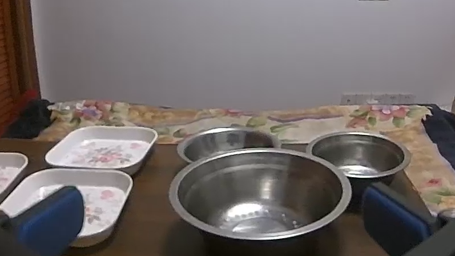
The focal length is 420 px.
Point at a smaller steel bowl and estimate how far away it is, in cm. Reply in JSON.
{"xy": [196, 143], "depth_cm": 57.9}
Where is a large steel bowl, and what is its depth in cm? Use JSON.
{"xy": [259, 205], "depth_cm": 45.4}
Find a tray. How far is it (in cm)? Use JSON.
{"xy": [116, 148], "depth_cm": 62.6}
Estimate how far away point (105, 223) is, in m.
0.426
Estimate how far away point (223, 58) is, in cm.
230.4
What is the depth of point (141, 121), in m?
1.524
